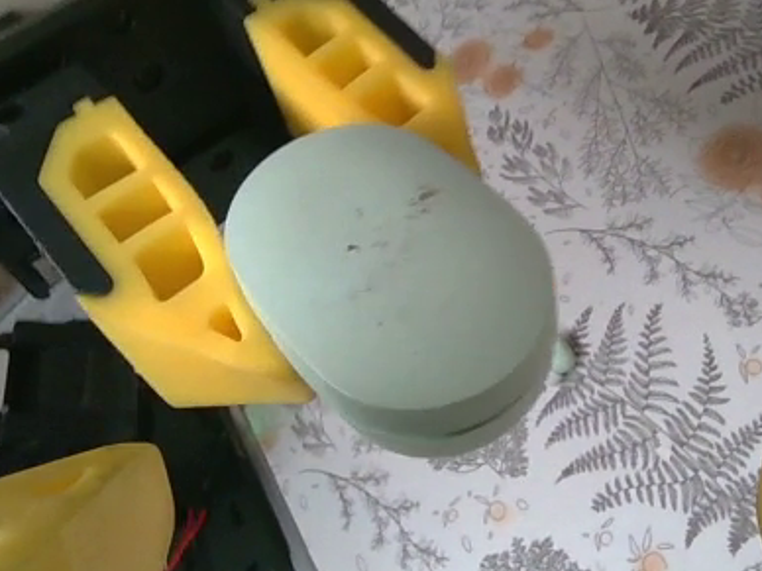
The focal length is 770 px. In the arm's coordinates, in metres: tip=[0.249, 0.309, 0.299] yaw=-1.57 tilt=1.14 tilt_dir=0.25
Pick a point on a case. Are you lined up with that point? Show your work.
Case: at (391, 283)
Going straight down, the gripper lands: below the picture
Error right in the picture: about -0.009 m
Error up in the picture: about 0.027 m
Picture right, in the arm's axes = (cos(yaw), sin(yaw)) = (cos(-1.57), sin(-1.57)) = (0.001, -1.000)
Picture up, in the arm's axes = (-sin(yaw), cos(yaw)) = (1.000, 0.001)
Move = error right * picture right + error up * picture up = -0.009 * (0.001, -1.000) + 0.027 * (1.000, 0.001) = (0.027, 0.009) m
New position = tip + move = (0.249, 0.309) + (0.027, 0.009) = (0.276, 0.318) m
Length of the move = sqrt(0.027^2 + 0.009^2) = 0.028 m
Lined up (within 0.02 m)? 0.028 >= 0.02, so no
